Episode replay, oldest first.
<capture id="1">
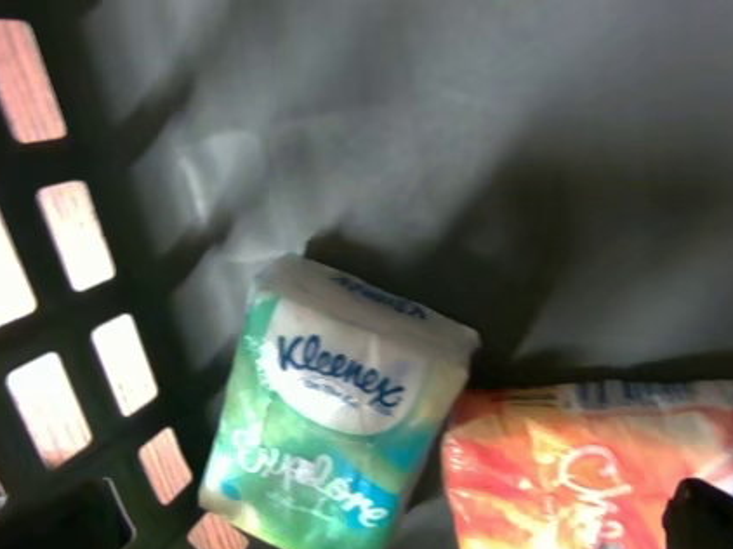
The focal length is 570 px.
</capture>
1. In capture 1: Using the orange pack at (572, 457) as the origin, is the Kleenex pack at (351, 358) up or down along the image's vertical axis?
up
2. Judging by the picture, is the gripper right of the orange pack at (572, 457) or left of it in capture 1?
left
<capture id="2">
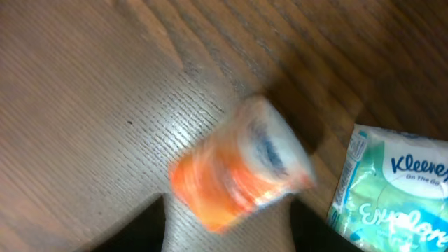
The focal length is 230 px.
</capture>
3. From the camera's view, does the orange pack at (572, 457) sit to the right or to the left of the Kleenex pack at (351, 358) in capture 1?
right
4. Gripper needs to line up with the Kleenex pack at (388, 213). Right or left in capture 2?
right
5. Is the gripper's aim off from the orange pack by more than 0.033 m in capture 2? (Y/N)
N
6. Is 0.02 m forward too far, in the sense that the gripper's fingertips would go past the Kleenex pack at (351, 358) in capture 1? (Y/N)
N
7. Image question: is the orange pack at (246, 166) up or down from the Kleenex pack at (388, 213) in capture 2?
up
